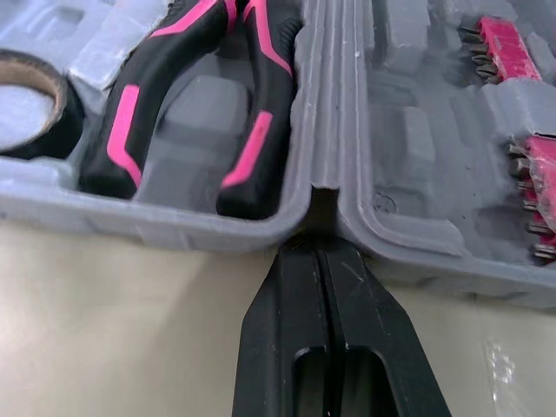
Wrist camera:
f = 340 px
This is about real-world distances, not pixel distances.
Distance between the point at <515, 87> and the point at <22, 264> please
Approximately 17.0cm
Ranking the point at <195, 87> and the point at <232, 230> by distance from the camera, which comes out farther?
The point at <195, 87>
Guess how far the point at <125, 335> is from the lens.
Approximately 8.0cm
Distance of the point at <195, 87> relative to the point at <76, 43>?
Approximately 4.5cm
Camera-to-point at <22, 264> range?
Approximately 8.4cm
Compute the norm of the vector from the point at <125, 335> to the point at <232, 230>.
Approximately 3.6cm
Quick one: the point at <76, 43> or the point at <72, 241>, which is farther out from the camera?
The point at <76, 43>
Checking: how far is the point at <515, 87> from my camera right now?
Approximately 12.6cm
